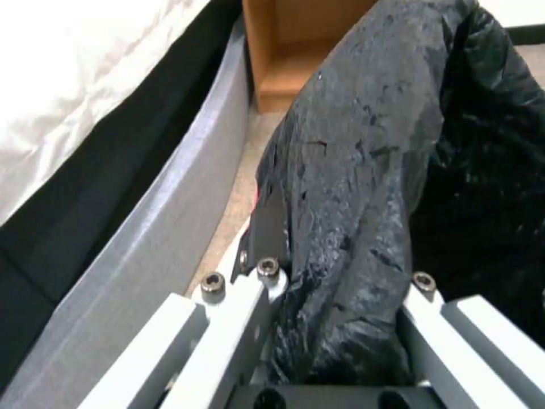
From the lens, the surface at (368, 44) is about 11.8 centimeters away.
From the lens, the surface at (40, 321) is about 36.0 centimeters away.
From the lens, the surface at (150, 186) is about 51.9 centimeters away.
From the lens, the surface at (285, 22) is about 106.0 centimeters away.
